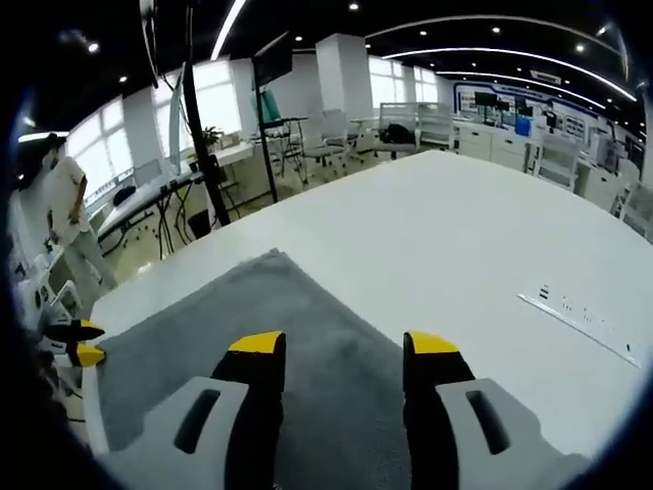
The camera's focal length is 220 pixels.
Prompt: What's the depth to the towel at 195,332?
Response: 18.7 centimeters

Prompt: What depth would a depth sensor at the camera report for the table at 459,235?
Response: 28.3 centimeters

Prompt: Could you figure out which of the surface at 401,165 and the surface at 188,276 is farther away?
Response: the surface at 401,165

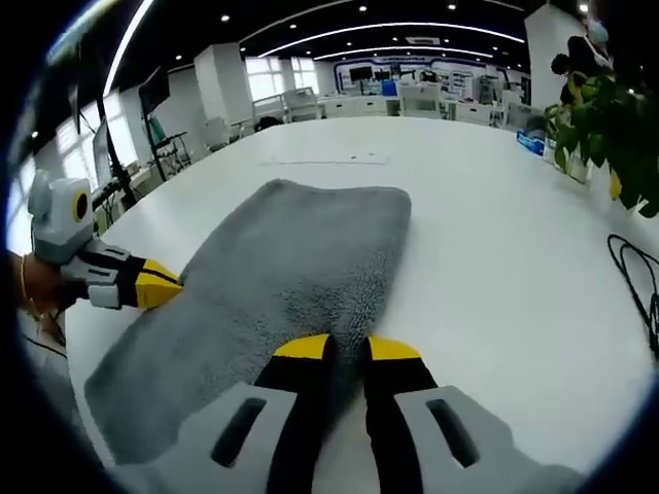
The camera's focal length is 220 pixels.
Prompt: What's the depth to the towel at 278,268?
Response: 15.9 centimeters

Prompt: What depth would a depth sensor at the camera report for the surface at 208,121?
Response: 269.9 centimeters

Prompt: Could you figure out which of the surface at 188,269 and the surface at 280,354 is farther away?
Response: the surface at 188,269

